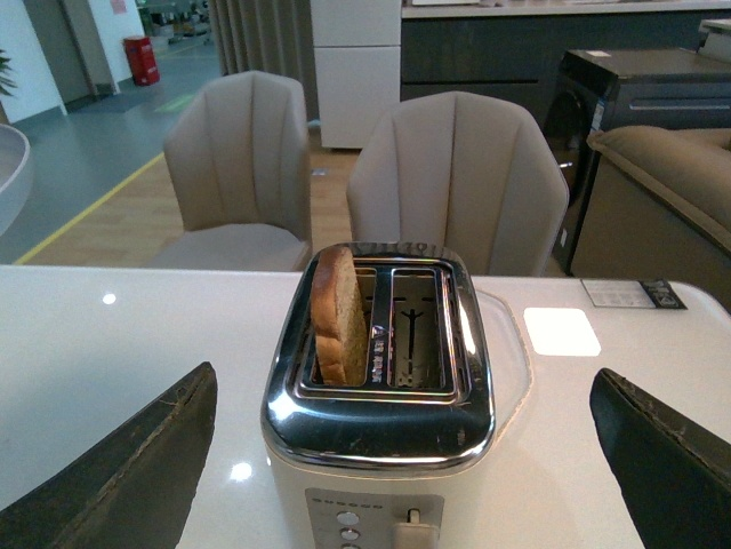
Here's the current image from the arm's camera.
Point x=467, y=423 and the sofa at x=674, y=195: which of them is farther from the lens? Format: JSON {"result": "sofa at x=674, y=195"}
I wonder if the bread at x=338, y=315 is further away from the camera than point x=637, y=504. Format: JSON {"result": true}
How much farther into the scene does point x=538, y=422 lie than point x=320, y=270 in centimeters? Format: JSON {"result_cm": 15.6}
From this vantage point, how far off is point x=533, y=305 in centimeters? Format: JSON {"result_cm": 68.6}
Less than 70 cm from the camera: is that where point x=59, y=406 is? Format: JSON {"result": true}
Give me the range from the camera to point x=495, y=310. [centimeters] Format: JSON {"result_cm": 67.6}
